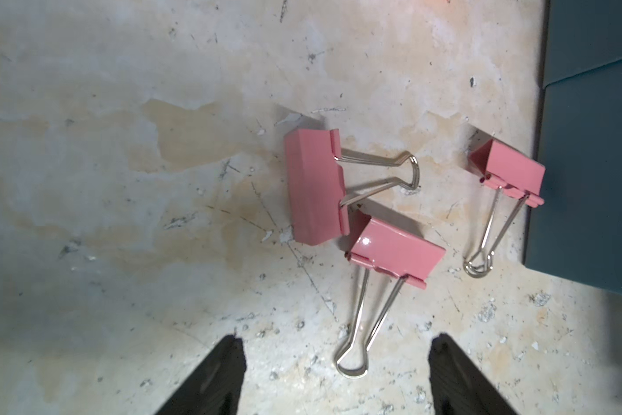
Give the sideways, vertical and forward/back distances from the fingertips to the drawer @ x=589, y=171. Measure in cm. Format: JSON Positive means right and up and forward. -> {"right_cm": 15.5, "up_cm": 1.0, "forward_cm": 10.5}
